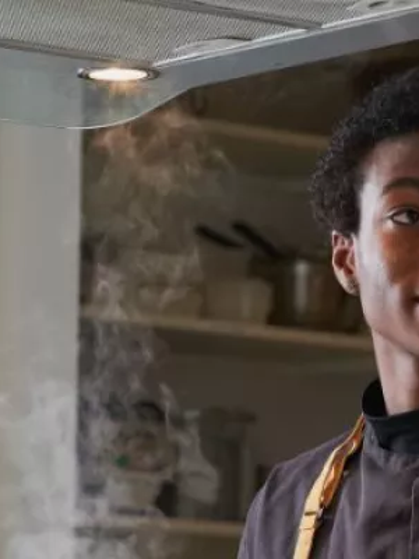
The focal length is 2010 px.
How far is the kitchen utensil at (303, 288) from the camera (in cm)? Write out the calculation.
Edges: (251, 269), (331, 269)
True size ≈ 14.6 cm
Size in the image = 331 - 251 = 80 px
Depth = focal length * true size / size in the image = 2010 * 14.6 / 80 = 366.8 cm
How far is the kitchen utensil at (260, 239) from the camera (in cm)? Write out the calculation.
Edges: (234, 221), (282, 258)
True size ≈ 11.3 cm
Size in the image = sqrt((282 - 234)^2 + (258 - 221)^2) = 61 px
Depth = focal length * true size / size in the image = 2010 * 11.3 / 61 = 372.3 cm
